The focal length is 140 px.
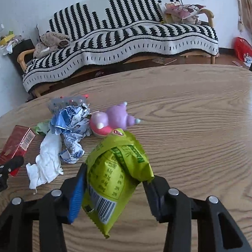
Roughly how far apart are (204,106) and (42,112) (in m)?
0.43

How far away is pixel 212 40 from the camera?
2.497ft

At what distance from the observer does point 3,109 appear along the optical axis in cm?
106.5

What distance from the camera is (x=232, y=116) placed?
21.6 cm

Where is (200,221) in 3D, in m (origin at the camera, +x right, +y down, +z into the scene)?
(0.049, 0.059, 0.063)

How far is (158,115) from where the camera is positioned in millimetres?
256

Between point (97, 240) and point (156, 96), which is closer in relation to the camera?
point (97, 240)

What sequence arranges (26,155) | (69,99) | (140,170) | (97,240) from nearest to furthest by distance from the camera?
(140,170) → (97,240) → (26,155) → (69,99)

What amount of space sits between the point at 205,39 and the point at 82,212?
3.921 ft

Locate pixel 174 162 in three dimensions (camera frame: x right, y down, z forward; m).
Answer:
(0.070, 0.052, 0.187)

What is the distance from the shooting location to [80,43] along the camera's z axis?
2.892ft

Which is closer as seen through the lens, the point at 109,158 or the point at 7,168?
the point at 109,158

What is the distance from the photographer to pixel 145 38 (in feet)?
2.62

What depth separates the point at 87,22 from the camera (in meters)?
1.09

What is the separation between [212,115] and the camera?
230mm

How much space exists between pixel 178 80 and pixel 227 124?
0.564 ft

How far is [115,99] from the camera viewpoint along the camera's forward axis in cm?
31.7

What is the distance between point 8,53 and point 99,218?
1.94 meters

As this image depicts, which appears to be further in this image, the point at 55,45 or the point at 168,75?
the point at 55,45

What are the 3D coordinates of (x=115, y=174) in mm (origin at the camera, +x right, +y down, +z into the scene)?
(-7, 35, 97)

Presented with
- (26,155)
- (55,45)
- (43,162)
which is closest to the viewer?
(43,162)

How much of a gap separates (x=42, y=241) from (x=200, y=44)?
3.878 feet

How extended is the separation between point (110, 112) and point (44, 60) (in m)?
1.05
